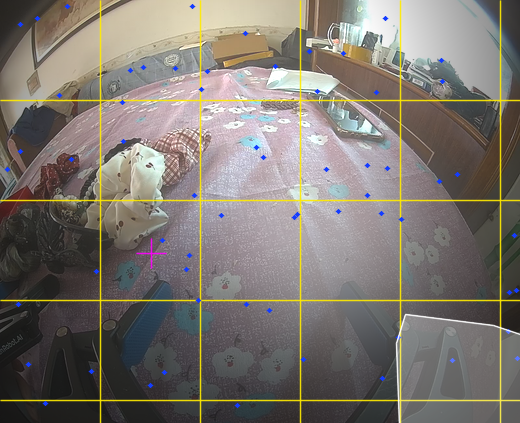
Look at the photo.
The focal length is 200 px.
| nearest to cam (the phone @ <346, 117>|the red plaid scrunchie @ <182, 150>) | The red plaid scrunchie |
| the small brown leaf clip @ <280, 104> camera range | 266 millimetres |
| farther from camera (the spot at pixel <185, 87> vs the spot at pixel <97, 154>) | The spot at pixel <185, 87> |
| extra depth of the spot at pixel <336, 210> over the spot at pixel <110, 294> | 43 millimetres |
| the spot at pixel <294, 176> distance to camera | 171 millimetres |
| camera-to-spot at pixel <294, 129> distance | 227 millimetres |
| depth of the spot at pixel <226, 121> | 240 millimetres |
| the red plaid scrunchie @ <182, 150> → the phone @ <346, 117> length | 239 millimetres |
